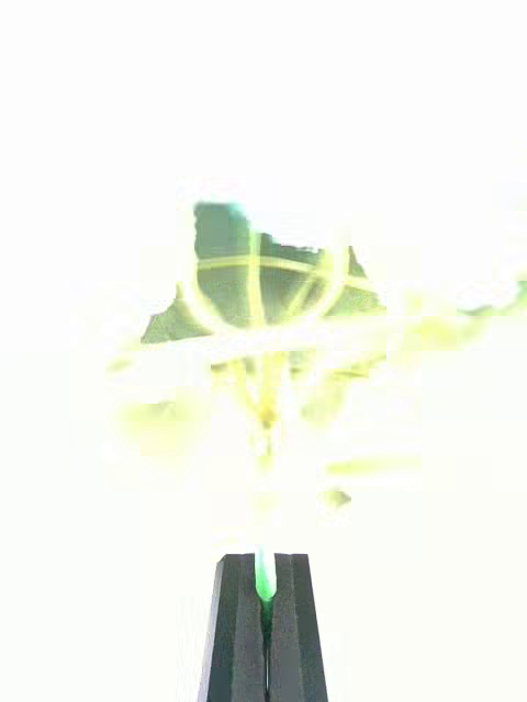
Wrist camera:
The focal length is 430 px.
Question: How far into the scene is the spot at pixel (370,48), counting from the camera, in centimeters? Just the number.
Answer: 10.2

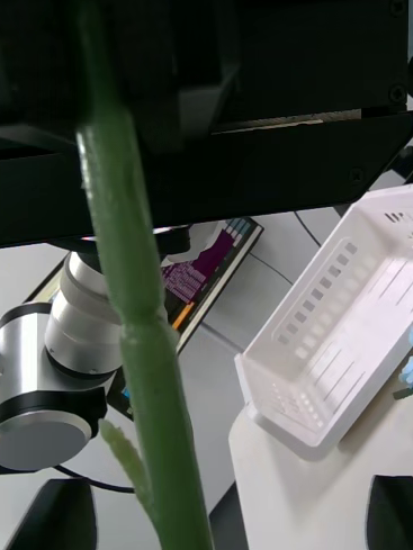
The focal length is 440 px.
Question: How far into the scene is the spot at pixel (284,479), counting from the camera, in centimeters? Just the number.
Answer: 63.6

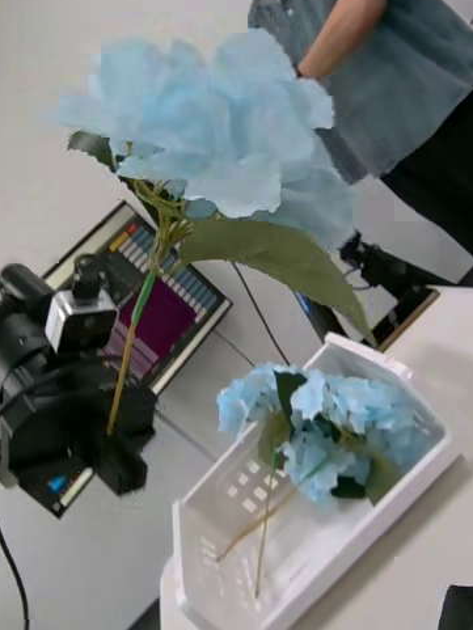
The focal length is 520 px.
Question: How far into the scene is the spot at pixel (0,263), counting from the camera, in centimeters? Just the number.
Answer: 217.5

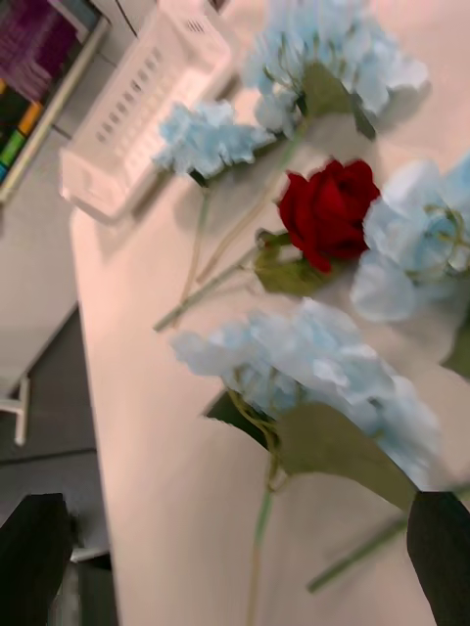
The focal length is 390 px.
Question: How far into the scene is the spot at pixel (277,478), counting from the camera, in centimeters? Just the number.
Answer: 28.7

